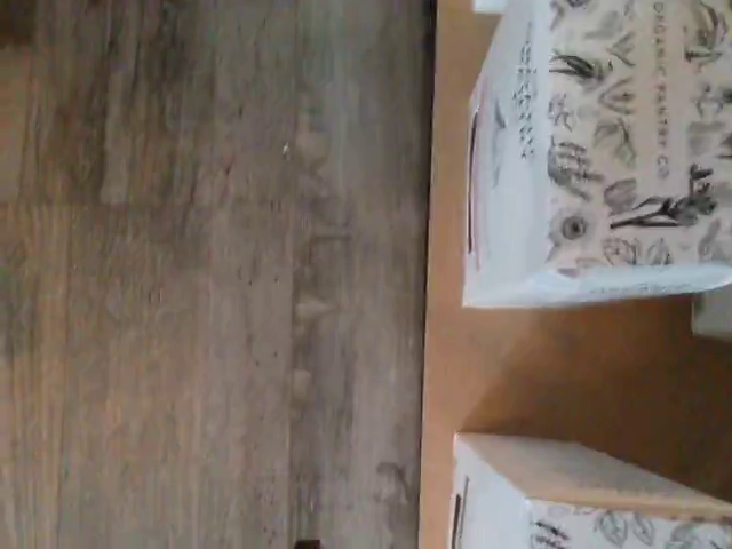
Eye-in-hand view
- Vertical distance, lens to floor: 17.8 inches
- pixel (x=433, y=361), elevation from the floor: 2.7 inches
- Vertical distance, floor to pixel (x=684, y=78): 10.2 inches
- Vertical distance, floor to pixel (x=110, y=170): 0.0 inches
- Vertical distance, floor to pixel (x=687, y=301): 3.2 inches
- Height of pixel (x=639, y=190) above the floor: 10.2 inches
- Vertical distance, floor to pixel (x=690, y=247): 10.3 inches
